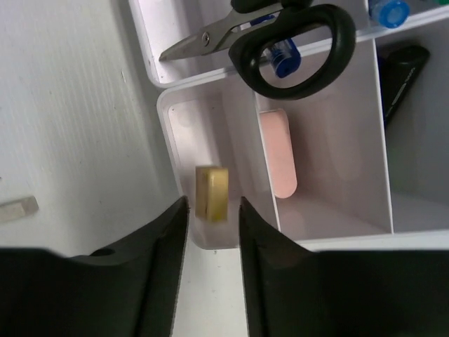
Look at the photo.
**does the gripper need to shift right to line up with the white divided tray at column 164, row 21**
nope

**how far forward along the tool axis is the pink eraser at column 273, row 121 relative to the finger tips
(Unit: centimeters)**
7.2

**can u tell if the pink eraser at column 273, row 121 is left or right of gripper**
right

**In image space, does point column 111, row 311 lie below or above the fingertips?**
below

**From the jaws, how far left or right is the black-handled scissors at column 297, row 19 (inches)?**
right: 1.2

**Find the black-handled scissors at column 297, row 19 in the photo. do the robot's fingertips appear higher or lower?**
lower

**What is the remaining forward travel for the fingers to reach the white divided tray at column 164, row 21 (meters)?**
0.133

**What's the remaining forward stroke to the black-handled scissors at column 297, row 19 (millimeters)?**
17

